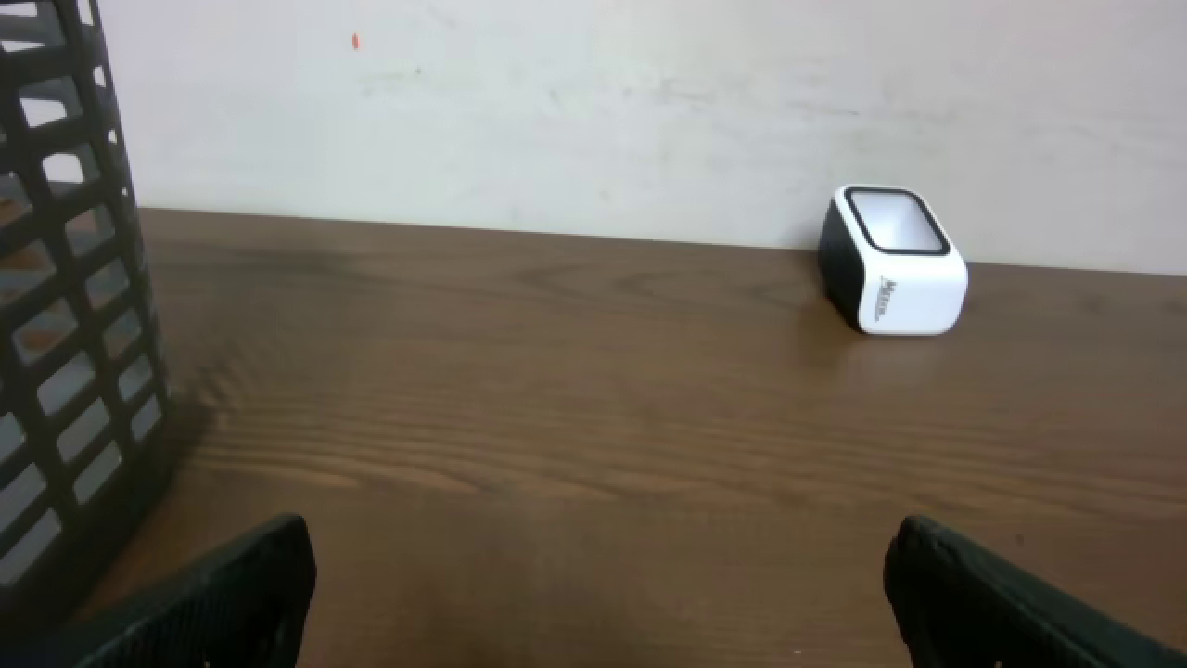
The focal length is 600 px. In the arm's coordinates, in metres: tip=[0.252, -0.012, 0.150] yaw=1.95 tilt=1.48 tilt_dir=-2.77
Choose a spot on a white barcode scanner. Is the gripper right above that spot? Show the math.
White barcode scanner: pixel (893, 262)
Going straight down, the gripper lands: below the image
Gap right in the image ≈ 0.234 m
Gap up in the image ≈ 0.357 m
Image right, in the arm's axes = (cos(yaw), sin(yaw)) = (cos(1.95), sin(1.95)) = (-0.370, 0.929)
Image up, in the arm's axes = (-sin(yaw), cos(yaw)) = (-0.929, -0.370)
Move = gap right × image right + gap up × image up = 0.234 × (-0.370, 0.929) + 0.357 × (-0.929, -0.370) = (-0.418, 0.085) m
New position = tip + move = (0.252, -0.012) + (-0.418, 0.085) = (-0.166, 0.073) m
Distance to move = √((-0.418)² + 0.085²) = 0.427 m
Lined up (within 0.02 m)? 0.427 ≥ 0.02, so no
